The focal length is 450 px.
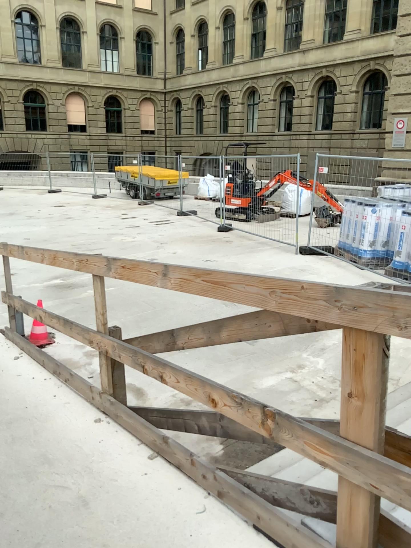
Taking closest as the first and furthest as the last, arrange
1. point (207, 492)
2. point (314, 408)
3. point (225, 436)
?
point (207, 492)
point (225, 436)
point (314, 408)

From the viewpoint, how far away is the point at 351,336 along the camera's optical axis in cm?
140

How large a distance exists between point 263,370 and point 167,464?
232 cm

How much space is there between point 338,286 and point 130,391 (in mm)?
3190

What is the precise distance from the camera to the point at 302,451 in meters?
1.62

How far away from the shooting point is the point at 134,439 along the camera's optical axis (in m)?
2.67

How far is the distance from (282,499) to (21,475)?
1.39m

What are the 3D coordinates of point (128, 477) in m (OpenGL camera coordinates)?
(-0.40, -1.05, -2.32)

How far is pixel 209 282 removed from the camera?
1.89 metres

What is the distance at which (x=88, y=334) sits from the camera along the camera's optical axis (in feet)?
9.84

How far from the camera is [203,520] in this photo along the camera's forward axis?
1979 mm

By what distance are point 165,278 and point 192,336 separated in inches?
15.1

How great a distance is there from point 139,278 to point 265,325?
2.51 ft

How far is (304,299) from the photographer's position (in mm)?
1500

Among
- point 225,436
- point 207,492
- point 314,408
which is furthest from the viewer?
point 314,408

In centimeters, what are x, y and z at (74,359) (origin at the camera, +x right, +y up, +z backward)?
(-138, -92, -476)

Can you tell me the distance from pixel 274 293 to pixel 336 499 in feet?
2.86

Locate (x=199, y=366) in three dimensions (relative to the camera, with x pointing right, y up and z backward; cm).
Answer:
(-8, -99, -477)

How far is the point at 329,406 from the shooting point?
13.2ft

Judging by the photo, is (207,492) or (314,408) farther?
(314,408)

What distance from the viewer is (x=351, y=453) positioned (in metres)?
1.44

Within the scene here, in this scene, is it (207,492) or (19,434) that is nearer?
(207,492)

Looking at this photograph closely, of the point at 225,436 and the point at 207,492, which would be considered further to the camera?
the point at 225,436
